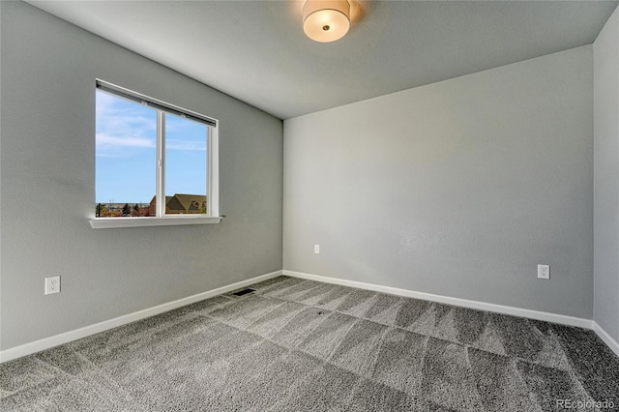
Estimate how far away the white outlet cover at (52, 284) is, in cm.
185.8
